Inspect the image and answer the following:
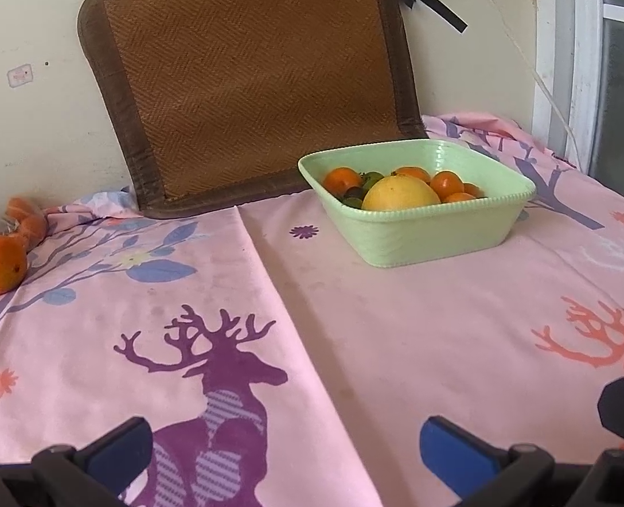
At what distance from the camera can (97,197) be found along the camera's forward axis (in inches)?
19.67

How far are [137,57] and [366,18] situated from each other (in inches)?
11.27

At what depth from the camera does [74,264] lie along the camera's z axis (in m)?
0.391

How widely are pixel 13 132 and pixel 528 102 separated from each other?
78.2cm

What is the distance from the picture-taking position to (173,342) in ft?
0.886

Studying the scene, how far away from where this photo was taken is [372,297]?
0.962 ft

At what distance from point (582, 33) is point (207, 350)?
0.678 metres

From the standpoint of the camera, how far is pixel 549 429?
0.189 m

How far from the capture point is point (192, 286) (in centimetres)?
32.6

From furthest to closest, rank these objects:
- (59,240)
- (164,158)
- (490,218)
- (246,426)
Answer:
1. (164,158)
2. (59,240)
3. (490,218)
4. (246,426)

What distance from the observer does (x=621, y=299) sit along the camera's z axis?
0.883 ft

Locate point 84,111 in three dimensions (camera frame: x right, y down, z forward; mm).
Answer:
(-283, -191, 468)

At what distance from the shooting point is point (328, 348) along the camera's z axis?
0.252 m

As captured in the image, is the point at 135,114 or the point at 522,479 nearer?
the point at 522,479

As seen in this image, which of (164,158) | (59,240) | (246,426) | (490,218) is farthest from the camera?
(164,158)

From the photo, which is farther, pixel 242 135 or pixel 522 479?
pixel 242 135

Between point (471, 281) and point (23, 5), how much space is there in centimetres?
57.8

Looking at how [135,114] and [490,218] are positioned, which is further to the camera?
[135,114]

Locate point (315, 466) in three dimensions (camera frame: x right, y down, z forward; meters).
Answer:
(0.003, 0.100, 0.184)

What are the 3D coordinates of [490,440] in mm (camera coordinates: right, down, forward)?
(93, 91, 189)

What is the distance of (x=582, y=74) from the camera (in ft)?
1.708

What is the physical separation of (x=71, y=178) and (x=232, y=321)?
14.75 inches

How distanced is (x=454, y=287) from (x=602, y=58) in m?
0.504
